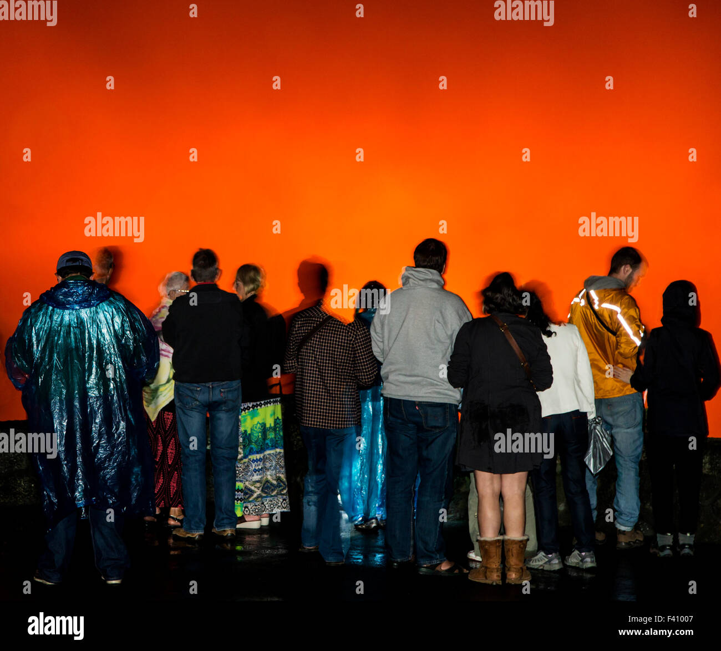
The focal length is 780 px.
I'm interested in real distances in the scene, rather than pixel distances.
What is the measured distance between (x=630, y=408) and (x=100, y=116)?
4.29m

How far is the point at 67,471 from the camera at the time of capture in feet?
11.7

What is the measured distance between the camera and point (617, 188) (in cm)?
587

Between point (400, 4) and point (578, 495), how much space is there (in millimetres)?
3928

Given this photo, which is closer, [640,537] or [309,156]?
[640,537]

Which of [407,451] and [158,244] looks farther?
[158,244]

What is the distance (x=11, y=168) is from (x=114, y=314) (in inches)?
110

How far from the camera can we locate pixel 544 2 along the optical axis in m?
5.88

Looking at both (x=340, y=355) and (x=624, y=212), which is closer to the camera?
(x=340, y=355)

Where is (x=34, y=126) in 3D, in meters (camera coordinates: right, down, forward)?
(-2.44, -1.49, 5.80)

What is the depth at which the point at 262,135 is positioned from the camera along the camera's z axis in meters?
5.90

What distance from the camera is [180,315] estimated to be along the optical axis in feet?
14.2

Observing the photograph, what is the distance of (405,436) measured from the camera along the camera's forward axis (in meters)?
3.86

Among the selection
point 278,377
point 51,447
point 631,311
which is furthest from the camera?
point 278,377

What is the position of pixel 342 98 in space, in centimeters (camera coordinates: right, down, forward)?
(-14, -173, 593)

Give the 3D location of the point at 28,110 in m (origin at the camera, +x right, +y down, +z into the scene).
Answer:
(-2.48, -1.61, 5.80)

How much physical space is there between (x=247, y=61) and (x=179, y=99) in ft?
1.95

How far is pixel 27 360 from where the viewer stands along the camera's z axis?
11.9ft

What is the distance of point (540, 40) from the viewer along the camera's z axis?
19.3 ft

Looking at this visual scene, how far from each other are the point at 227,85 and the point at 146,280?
1.61 metres

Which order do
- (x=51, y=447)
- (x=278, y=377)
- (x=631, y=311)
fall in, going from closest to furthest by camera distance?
1. (x=51, y=447)
2. (x=631, y=311)
3. (x=278, y=377)

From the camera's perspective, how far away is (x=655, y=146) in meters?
5.86

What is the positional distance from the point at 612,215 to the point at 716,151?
0.91 meters
